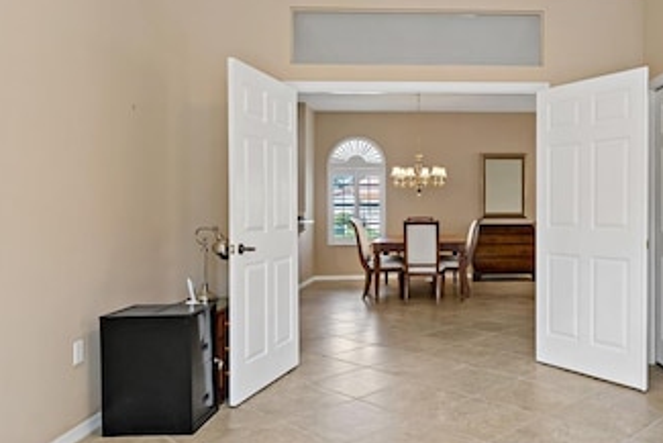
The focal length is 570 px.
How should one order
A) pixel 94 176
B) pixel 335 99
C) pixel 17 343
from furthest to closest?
pixel 335 99 > pixel 94 176 > pixel 17 343

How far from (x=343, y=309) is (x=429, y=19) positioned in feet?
11.6

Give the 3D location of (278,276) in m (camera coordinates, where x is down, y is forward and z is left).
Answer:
(0.36, 3.89, 0.31)

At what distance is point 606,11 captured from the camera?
380cm

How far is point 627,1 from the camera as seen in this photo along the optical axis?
377 cm

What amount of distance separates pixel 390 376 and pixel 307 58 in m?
2.31

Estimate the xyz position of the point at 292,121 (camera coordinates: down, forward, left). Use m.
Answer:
(-0.69, 4.09, 0.23)

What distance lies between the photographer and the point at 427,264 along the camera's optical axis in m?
6.81

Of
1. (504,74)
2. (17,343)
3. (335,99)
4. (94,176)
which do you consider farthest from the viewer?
(335,99)

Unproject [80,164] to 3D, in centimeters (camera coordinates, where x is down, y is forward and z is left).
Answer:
(-28, 312, 118)

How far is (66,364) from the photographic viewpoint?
300cm

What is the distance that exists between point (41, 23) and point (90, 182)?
766mm

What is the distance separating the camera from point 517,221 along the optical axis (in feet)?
28.4

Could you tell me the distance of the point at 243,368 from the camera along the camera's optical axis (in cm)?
345

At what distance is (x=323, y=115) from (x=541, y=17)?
5464 mm

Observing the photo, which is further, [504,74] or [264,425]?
[504,74]

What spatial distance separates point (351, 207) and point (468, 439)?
6617 millimetres

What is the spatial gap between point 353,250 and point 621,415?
253 inches

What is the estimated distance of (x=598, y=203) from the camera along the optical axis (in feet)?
11.2

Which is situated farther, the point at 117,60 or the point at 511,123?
the point at 511,123

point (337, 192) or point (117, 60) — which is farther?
point (337, 192)

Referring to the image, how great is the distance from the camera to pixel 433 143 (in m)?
8.99

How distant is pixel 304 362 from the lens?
429 cm
